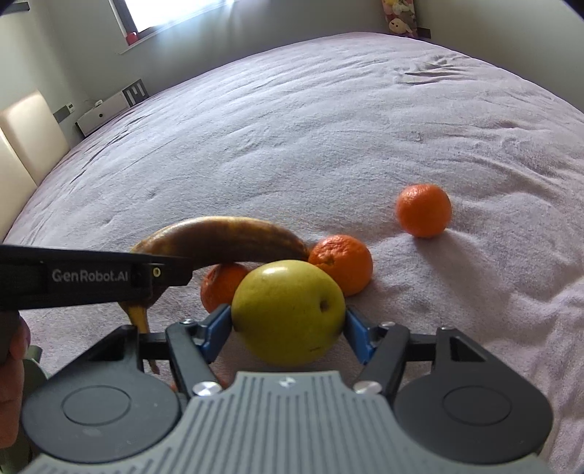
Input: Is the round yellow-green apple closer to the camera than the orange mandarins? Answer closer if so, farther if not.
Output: closer
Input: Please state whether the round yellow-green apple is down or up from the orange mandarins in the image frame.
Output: down
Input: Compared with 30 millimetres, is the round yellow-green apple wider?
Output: Yes.
